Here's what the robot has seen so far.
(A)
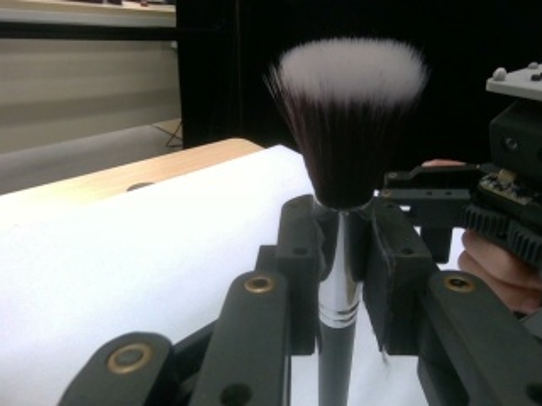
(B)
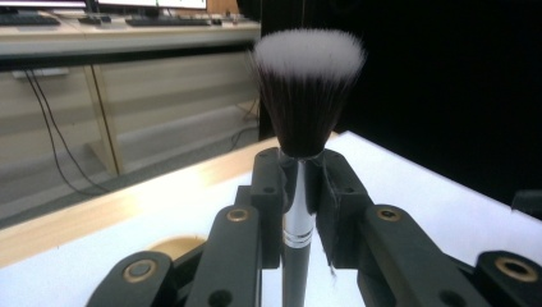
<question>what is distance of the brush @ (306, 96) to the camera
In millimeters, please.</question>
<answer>73 mm.</answer>
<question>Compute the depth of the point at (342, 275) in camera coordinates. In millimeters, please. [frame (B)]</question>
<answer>336 mm.</answer>
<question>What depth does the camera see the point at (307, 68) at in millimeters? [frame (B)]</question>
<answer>71 mm.</answer>
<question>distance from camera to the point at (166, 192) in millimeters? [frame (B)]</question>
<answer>466 mm.</answer>
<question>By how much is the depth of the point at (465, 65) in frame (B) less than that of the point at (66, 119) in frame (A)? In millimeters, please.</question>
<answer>554 mm.</answer>
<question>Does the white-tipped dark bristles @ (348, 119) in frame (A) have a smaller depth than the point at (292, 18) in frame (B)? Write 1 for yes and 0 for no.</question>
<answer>1</answer>
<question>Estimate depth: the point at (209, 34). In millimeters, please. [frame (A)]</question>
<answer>1299 mm.</answer>
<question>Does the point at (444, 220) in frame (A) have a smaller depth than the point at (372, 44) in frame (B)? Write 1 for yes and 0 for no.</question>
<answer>1</answer>
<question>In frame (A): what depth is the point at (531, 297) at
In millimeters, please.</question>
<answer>183 mm.</answer>
